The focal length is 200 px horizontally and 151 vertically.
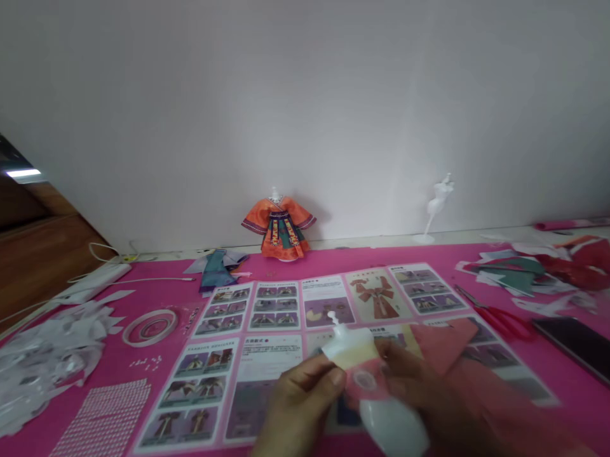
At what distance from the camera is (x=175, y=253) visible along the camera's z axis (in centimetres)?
65.1

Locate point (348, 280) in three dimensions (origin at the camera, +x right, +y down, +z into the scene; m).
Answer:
(0.099, 0.157, 0.447)

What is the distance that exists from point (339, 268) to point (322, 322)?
0.607ft

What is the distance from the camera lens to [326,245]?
2.099 ft

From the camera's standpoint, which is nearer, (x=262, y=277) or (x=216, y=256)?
(x=262, y=277)

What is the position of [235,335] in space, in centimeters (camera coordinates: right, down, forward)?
(-12.0, 24.4, 34.0)

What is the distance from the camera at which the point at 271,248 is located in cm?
53.5

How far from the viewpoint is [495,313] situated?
1.142ft

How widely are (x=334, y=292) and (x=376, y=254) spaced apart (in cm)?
21.7

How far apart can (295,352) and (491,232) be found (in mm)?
758

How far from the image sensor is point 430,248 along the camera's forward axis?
1.870 feet

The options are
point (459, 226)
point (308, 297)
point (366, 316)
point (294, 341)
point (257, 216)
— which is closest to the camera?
point (294, 341)

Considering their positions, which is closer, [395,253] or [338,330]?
[338,330]

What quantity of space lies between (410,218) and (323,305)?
1.413ft

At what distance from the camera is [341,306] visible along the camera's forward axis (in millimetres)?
392

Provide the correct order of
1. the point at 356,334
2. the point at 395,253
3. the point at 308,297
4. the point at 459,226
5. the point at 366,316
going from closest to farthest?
the point at 356,334
the point at 366,316
the point at 308,297
the point at 395,253
the point at 459,226

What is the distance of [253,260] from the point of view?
569mm

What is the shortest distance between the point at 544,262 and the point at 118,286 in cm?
100.4

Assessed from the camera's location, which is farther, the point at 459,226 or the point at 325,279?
the point at 459,226

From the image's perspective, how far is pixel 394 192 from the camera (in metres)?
0.558

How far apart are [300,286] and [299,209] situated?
0.795 ft

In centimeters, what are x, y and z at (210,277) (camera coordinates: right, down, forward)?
(-23.4, 16.2, 49.3)

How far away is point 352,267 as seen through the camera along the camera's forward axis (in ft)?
1.673
